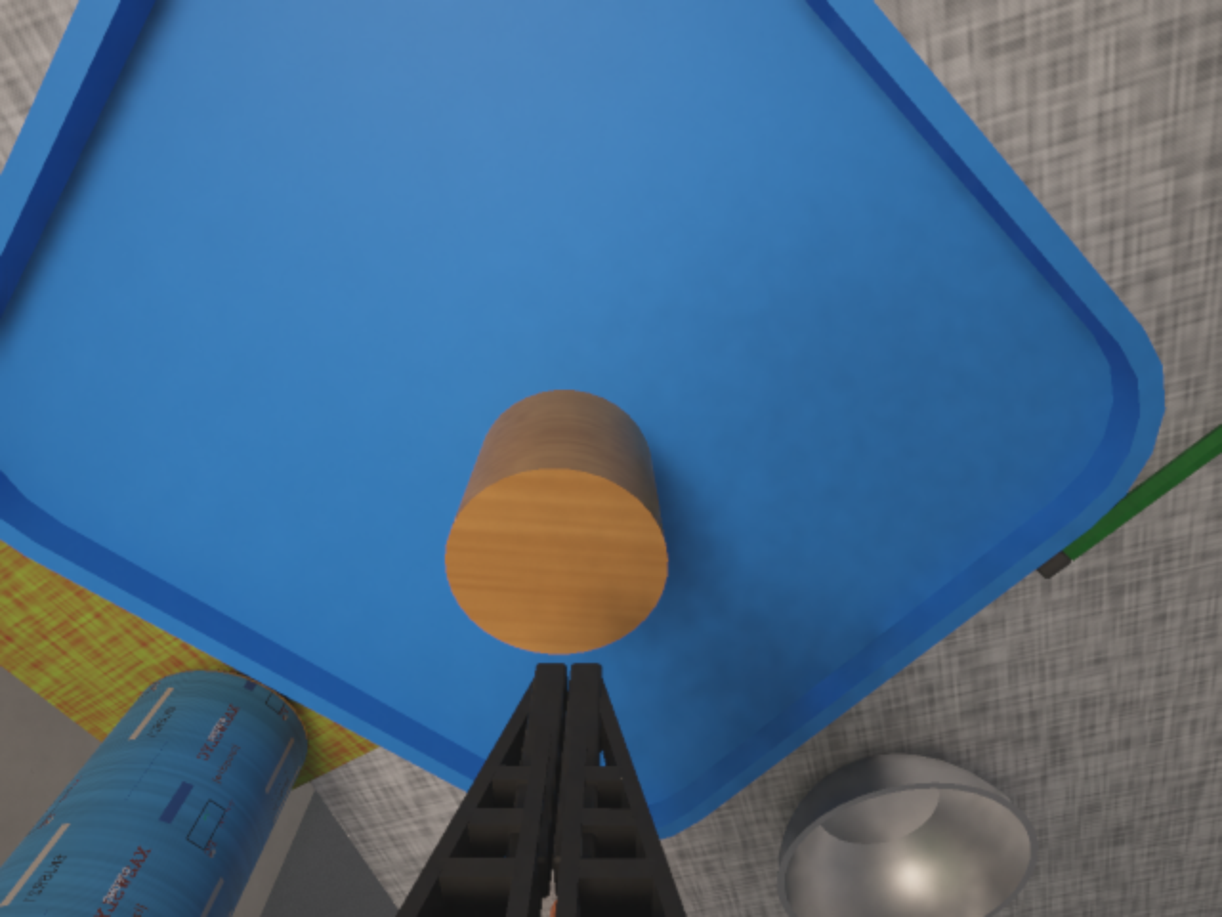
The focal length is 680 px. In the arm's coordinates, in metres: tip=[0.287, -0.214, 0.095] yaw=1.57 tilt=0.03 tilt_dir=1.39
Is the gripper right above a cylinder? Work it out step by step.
Cylinder: at (560, 526)
Going straight down, the gripper lands at: (576, 545)
Offset right in the image ≈ -0.003 m
Offset up in the image ≈ 0.006 m
Image right, in the arm's axes = (cos(yaw), sin(yaw)) = (cos(1.57), sin(1.57)) = (0.001, 1.000)
Image up, in the arm's axes = (-sin(yaw), cos(yaw)) = (-1.000, 0.001)
Move = offset right * image right + offset up * image up = -0.003 * (0.001, 1.000) + 0.006 * (-1.000, 0.001) = (-0.006, -0.003) m
New position = tip + move = (0.287, -0.214) + (-0.006, -0.003) = (0.281, -0.217) m
Distance to move = sqrt((-0.006)^2 + (-0.003)^2) = 0.007 m
Lined up (within 0.02 m)? 0.007 < 0.02, so yes
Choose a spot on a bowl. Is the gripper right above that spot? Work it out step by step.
Bowl: at (904, 843)
Going straight down, the gripper lands at: (576, 545)
Offset right in the image ≈ 0.139 m
Offset up in the image ≈ -0.194 m
Image right, in the arm's axes = (cos(yaw), sin(yaw)) = (cos(1.57), sin(1.57)) = (0.001, 1.000)
Image up, in the arm's axes = (-sin(yaw), cos(yaw)) = (-1.000, 0.001)
Move = offset right * image right + offset up * image up = 0.139 * (0.001, 1.000) + (-0.194) * (-1.000, 0.001) = (0.194, 0.139) m
New position = tip + move = (0.287, -0.214) + (0.194, 0.139) = (0.481, -0.075) m
Distance to move = sqrt(0.194^2 + 0.139^2) = 0.239 m
Lined up (within 0.02 m)? 0.239 >= 0.02, so no
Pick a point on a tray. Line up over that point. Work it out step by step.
Tray: at (503, 241)
Going straight down, the gripper lands at: (576, 545)
Offset right in the image ≈ -0.020 m
Offset up in the image ≈ 0.066 m
Image right, in the arm's axes = (cos(yaw), sin(yaw)) = (cos(1.57), sin(1.57)) = (0.001, 1.000)
Image up, in the arm's axes = (-sin(yaw), cos(yaw)) = (-1.000, 0.001)
Move = offset right * image right + offset up * image up = -0.020 * (0.001, 1.000) + 0.066 * (-1.000, 0.001) = (-0.066, -0.020) m
New position = tip + move = (0.287, -0.214) + (-0.066, -0.020) = (0.221, -0.234) m
Distance to move = sqrt((-0.066)^2 + (-0.020)^2) = 0.069 m
Lined up before the move (within 0.02 m)? 0.069 >= 0.02, so no
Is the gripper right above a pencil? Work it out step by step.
Pencil: at (1138, 499)
Going straight down, the gripper lands at: (576, 545)
Offset right in the image ≈ 0.187 m
Offset up in the image ≈ -0.020 m, after correcting for the viewing angle (in raw pixels, the point is above the landing spot)
Image right, in the arm's axes = (cos(yaw), sin(yaw)) = (cos(1.57), sin(1.57)) = (0.001, 1.000)
Image up, in the arm's axes = (-sin(yaw), cos(yaw)) = (-1.000, 0.001)
Move = offset right * image right + offset up * image up = 0.187 * (0.001, 1.000) + (-0.020) * (-1.000, 0.001) = (0.020, 0.187) m
New position = tip + move = (0.287, -0.214) + (0.020, 0.187) = (0.307, -0.027) m
Distance to move = sqrt(0.020^2 + 0.187^2) = 0.188 m
Lined up (within 0.02 m)? 0.188 >= 0.02, so no
